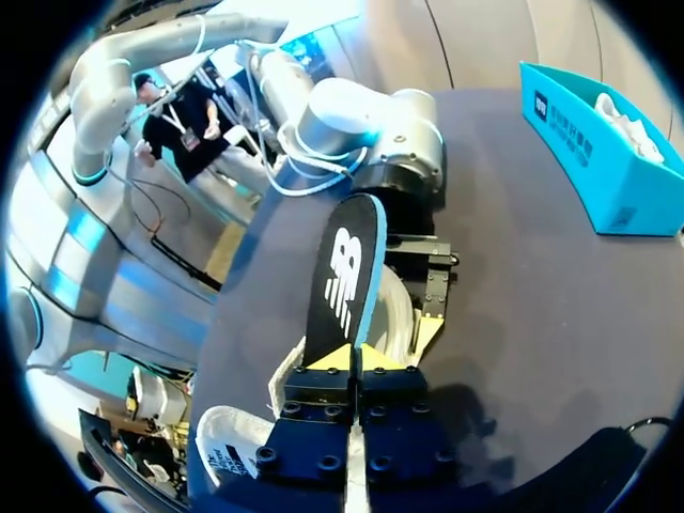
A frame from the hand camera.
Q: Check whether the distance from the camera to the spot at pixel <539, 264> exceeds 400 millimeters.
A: No
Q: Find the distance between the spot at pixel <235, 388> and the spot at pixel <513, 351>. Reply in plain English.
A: About 365 millimeters.
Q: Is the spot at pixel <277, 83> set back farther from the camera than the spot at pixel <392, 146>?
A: Yes
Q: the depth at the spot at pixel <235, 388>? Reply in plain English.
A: 263 millimeters.
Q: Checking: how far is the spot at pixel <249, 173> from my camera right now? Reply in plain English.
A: 1181 millimeters from the camera.
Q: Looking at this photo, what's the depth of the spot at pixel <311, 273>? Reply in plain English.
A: Looks like 319 millimeters.
